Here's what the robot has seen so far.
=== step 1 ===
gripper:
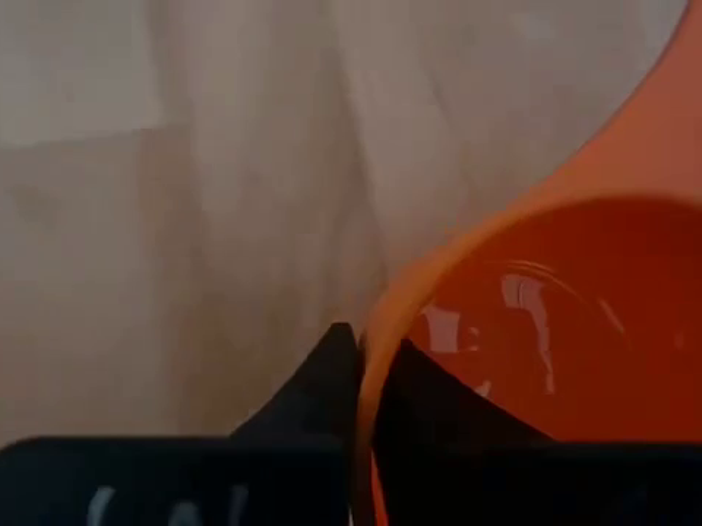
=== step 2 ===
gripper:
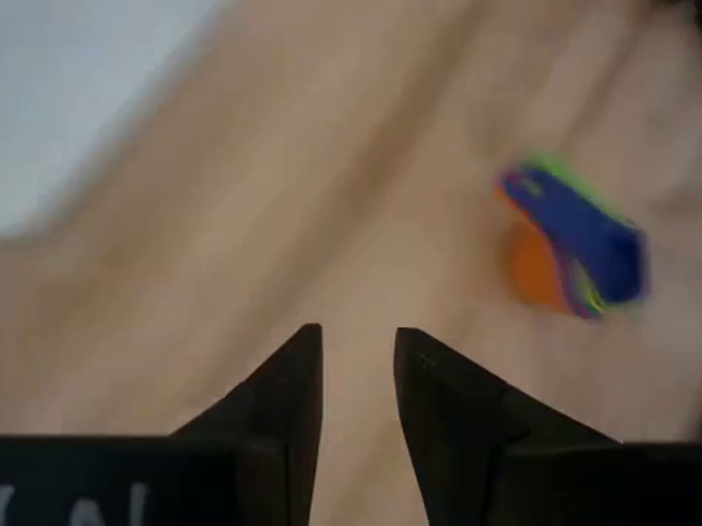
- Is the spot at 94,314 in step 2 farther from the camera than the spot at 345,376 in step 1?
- yes
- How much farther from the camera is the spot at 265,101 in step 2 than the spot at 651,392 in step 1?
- 15.6 cm
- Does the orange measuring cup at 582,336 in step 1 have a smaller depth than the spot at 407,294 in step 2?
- yes
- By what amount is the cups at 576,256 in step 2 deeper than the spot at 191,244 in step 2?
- 4.4 cm
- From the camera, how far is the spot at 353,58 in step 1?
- 13.5 cm
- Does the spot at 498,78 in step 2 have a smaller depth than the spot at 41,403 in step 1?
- no
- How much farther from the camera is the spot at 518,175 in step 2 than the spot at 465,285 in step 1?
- 18.5 cm
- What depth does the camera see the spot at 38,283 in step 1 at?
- 11.1 cm
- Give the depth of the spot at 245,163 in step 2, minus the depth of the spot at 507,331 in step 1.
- 15.5 cm
